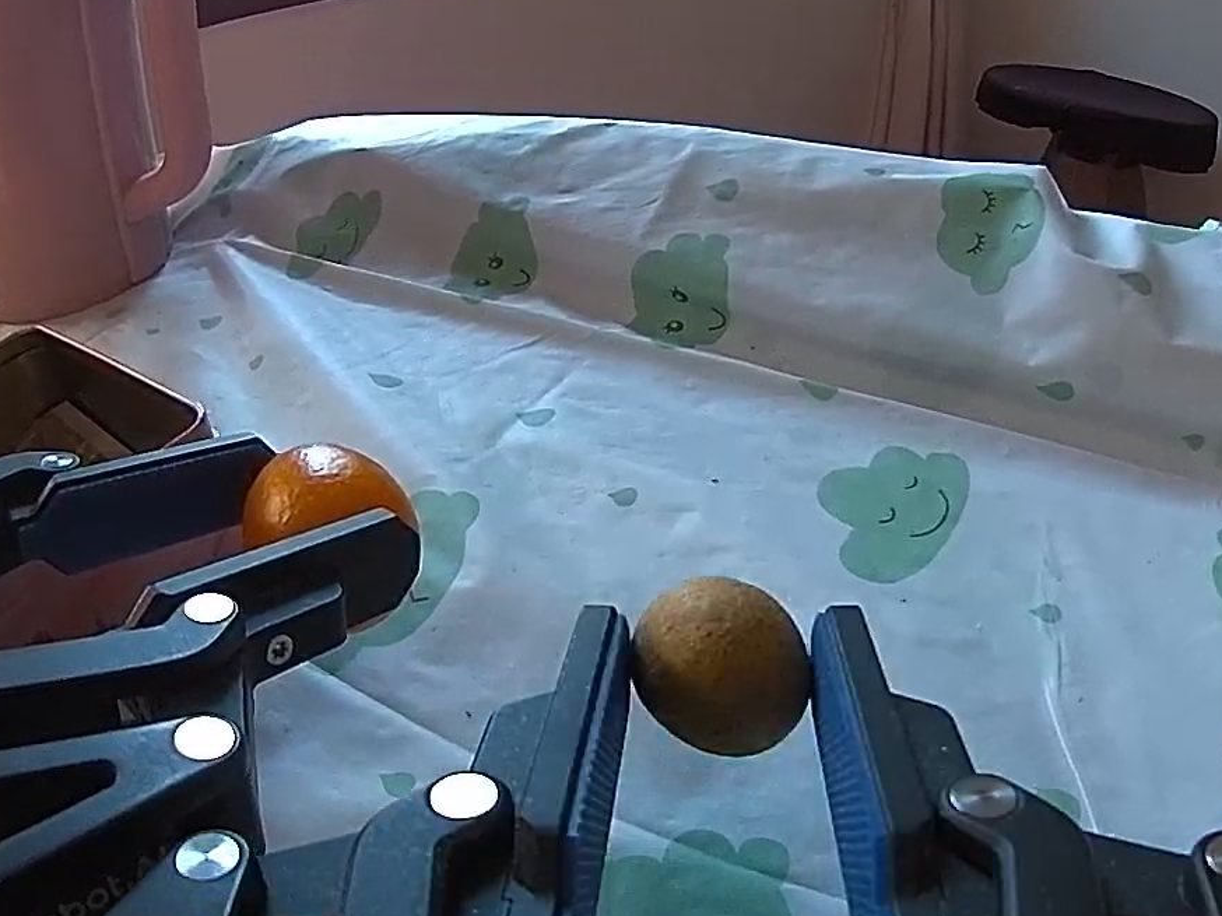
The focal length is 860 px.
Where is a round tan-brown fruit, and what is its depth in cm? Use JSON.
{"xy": [720, 664], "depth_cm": 11.3}
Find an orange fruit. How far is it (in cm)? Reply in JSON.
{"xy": [326, 497], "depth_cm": 14.7}
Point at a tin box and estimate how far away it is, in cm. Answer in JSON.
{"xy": [60, 378], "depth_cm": 26.8}
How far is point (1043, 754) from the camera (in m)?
0.174
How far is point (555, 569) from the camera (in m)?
0.227
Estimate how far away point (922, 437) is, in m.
0.286
